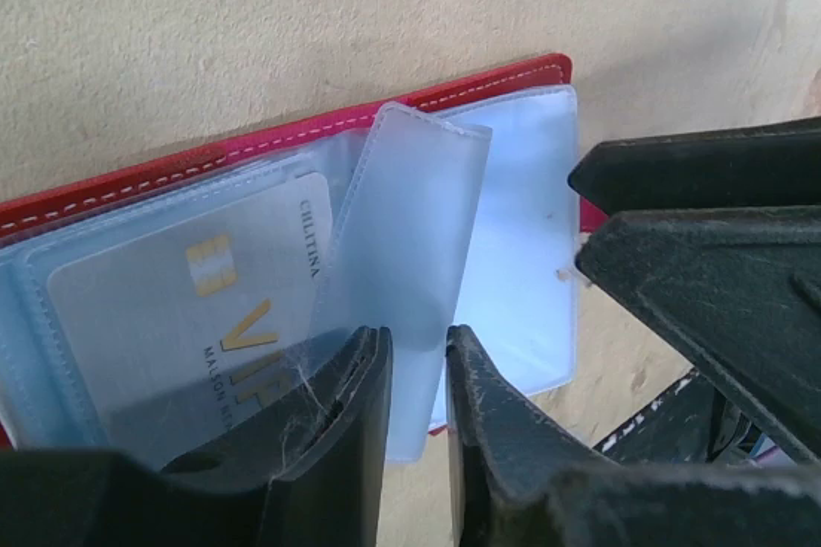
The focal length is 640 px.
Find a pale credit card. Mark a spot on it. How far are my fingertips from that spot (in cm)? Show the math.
Where the fingertips would meet: at (416, 340), depth ≈ 14.8 cm
Pale credit card: at (183, 306), depth ≈ 11.9 cm
Forward = object depth − fingertip depth = 11.9 − 14.8 = -2.9 cm
Right of the fingertips ≈ -4.2 cm
Down from the fingertips ≈ -1.1 cm
Distance = √(forward² + right² + down²) = √((-2.9)² + (-4.2)² + (-1.1)²) = 5.2 cm
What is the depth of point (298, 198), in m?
0.13
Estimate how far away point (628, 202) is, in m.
0.15
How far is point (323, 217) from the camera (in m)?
0.14
